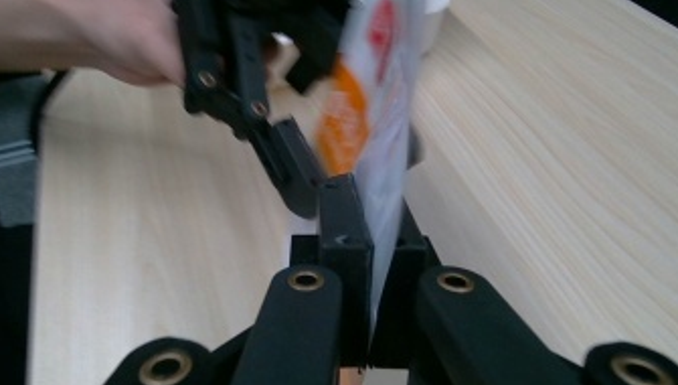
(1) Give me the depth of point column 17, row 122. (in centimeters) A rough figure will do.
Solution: It's roughly 127 cm from the lens.
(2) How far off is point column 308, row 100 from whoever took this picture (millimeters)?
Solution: It's roughly 373 mm from the lens.
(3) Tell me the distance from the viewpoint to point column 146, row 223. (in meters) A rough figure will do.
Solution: 0.29 m.
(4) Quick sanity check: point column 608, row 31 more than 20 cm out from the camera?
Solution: yes
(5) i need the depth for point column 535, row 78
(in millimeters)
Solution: 398 mm.
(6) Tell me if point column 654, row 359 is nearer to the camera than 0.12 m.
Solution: yes
